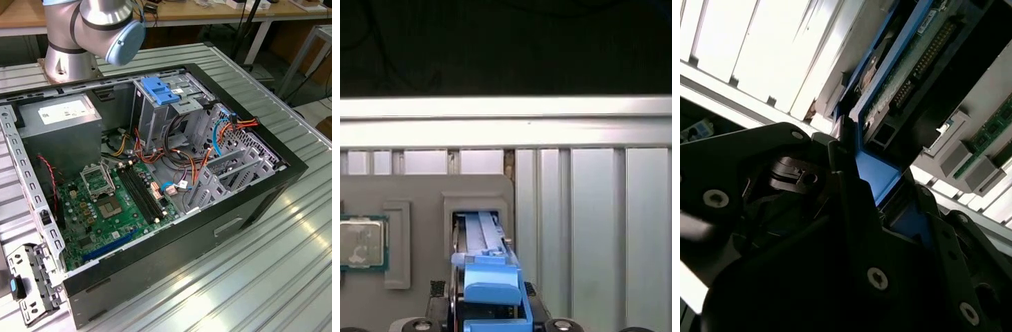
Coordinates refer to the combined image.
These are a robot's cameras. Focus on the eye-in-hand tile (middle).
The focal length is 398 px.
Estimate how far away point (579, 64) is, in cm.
111.7
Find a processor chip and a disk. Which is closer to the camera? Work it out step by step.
Processor chip: at (360, 244), depth ≈ 26.4 cm
Disk: at (485, 273), depth ≈ 13.4 cm
Compare the depths: 13.4 < 26.4
Closer to the camera: disk
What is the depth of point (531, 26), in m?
1.11
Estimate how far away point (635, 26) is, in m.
1.12
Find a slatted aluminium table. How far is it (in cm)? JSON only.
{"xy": [643, 231], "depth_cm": 28.7}
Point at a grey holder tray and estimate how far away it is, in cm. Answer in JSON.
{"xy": [412, 191], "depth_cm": 27.7}
